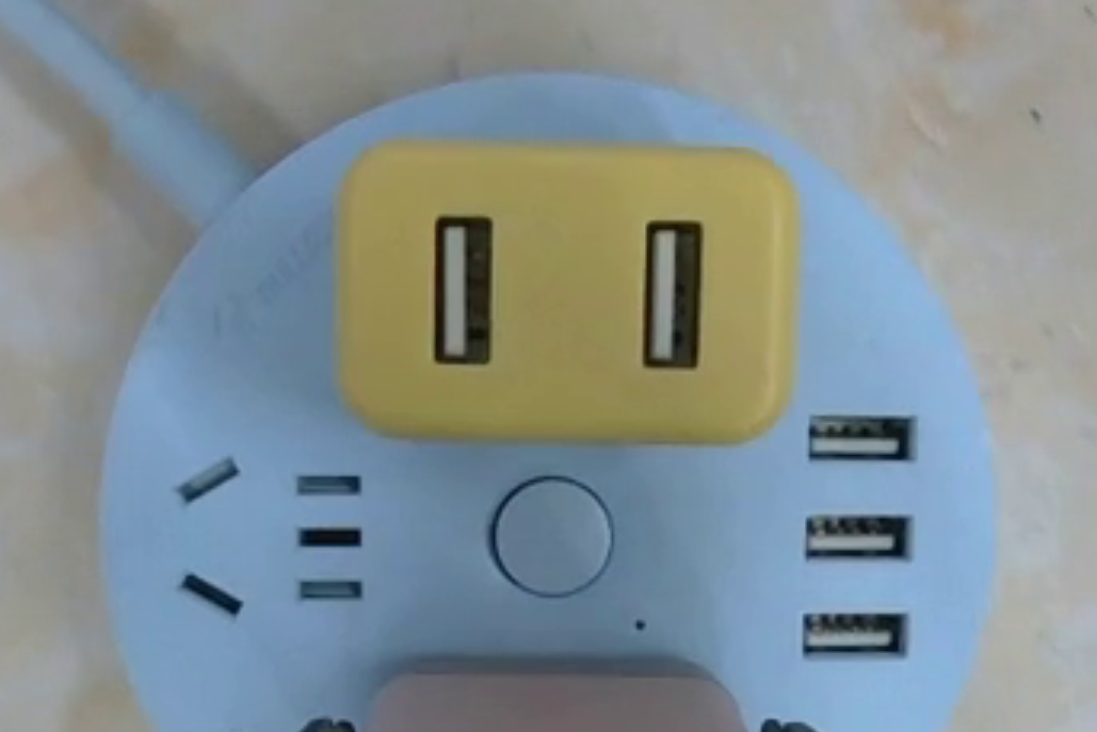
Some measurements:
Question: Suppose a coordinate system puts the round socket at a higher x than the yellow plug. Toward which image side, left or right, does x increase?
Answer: left

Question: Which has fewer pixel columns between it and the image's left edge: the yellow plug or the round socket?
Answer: the round socket

